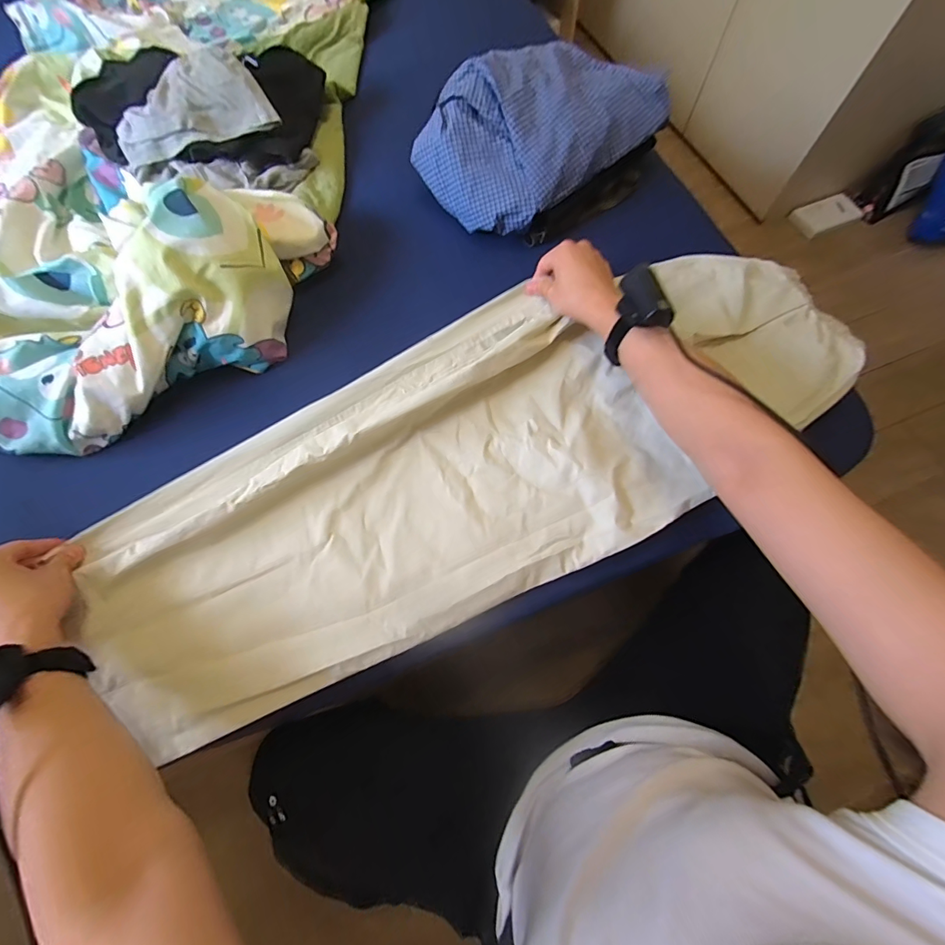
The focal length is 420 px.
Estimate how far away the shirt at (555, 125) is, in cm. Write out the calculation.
Edge pixels: (459, 222), (660, 74)
Actual span ~ 38.3 cm
Apparent span = sqrt((660 - 459)**2 + (222 - 74)**2) = 250 px
Depth = focal length * actual span / apparent span = 420 * 38.3 / 250 = 64.3 cm
